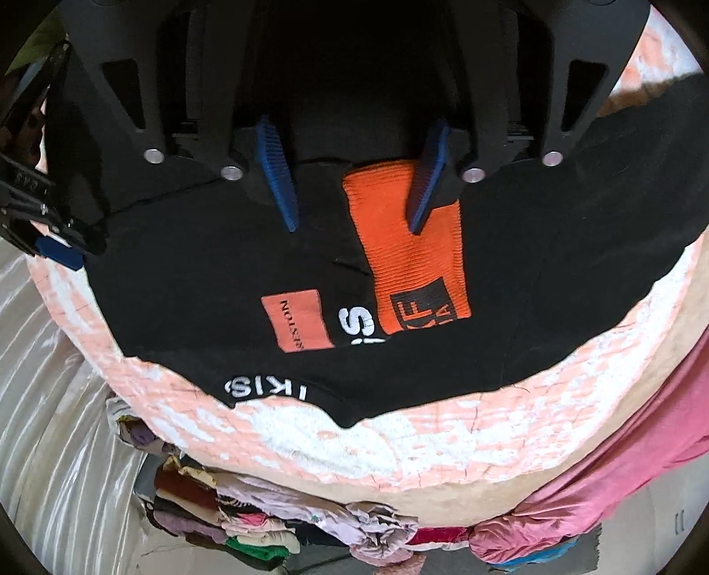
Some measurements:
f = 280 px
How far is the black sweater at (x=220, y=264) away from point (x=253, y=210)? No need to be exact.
45 mm
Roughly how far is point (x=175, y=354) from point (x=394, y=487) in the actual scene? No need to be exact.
419 mm
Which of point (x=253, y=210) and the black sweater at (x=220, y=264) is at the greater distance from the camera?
The black sweater at (x=220, y=264)
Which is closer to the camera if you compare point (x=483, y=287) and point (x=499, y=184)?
Point (x=499, y=184)
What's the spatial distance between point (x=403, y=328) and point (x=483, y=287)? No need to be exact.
49 mm
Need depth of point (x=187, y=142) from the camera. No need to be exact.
62 mm
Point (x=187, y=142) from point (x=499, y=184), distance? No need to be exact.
118 mm
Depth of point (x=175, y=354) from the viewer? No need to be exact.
222 mm
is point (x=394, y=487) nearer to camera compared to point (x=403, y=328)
No
